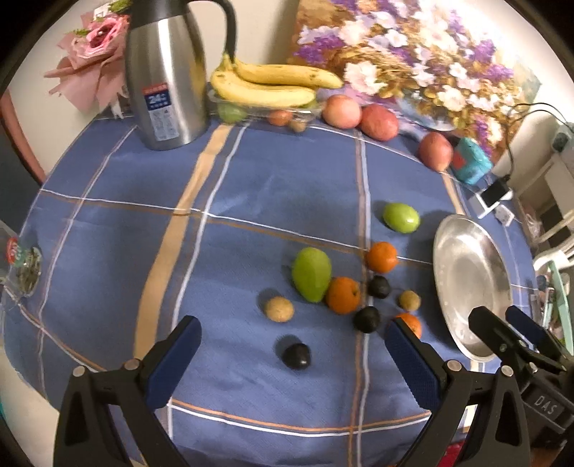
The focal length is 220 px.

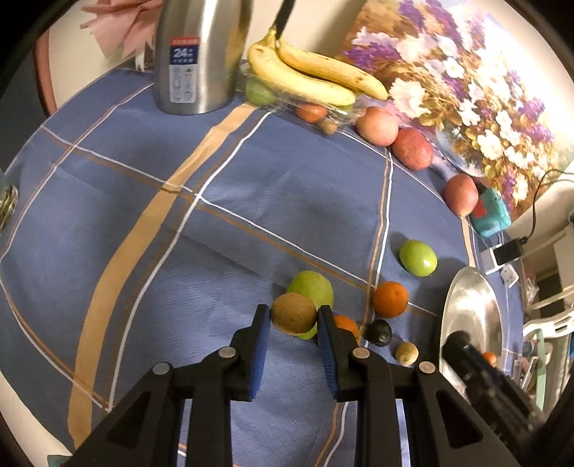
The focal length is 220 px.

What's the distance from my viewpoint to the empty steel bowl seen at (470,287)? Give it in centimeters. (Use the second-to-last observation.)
26.2cm
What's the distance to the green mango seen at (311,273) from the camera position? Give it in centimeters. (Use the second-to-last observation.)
20.1cm
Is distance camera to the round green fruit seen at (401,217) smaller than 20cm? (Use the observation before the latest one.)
Nope
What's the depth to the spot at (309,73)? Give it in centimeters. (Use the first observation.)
26.1cm
